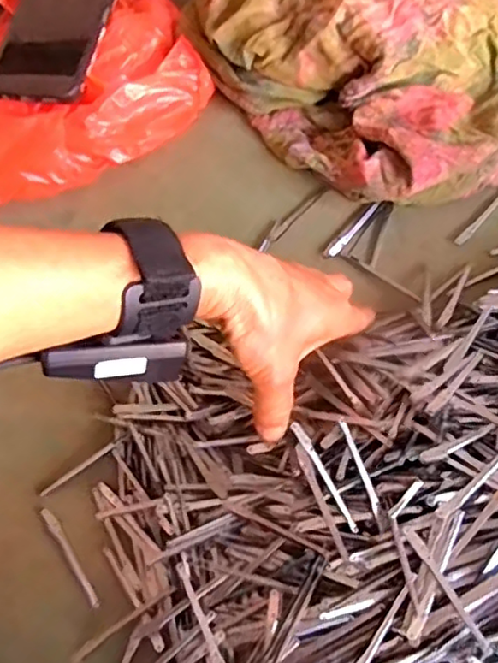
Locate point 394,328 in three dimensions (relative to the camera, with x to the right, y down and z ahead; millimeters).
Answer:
(94, -2, 412)

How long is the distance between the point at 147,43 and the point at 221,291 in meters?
0.334

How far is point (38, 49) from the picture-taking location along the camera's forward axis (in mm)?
950

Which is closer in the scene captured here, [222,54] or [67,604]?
[67,604]

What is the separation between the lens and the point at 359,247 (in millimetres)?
470

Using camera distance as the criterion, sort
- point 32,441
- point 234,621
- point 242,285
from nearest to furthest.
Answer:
point 242,285, point 234,621, point 32,441

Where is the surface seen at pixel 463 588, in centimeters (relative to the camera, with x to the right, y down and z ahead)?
(10.8, 12.9, 31.7)

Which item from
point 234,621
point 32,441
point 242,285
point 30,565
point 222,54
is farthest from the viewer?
point 222,54

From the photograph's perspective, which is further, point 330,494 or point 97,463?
point 97,463

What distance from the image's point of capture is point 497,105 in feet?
1.580

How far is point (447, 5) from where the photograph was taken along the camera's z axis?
1.570 ft

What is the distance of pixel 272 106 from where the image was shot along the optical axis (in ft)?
1.732

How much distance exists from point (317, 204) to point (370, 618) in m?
0.298

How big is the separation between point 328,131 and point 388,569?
0.342m

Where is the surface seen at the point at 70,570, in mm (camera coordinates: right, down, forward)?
(-104, 140, 376)

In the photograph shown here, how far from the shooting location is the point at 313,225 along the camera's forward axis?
1.591 feet

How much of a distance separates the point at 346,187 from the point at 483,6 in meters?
0.186

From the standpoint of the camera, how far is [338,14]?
0.468 metres

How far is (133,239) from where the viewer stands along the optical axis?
27.1cm

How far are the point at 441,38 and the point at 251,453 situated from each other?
33.4cm

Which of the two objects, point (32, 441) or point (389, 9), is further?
point (389, 9)

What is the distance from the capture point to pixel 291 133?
0.515 m

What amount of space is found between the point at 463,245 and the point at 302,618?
0.280 metres
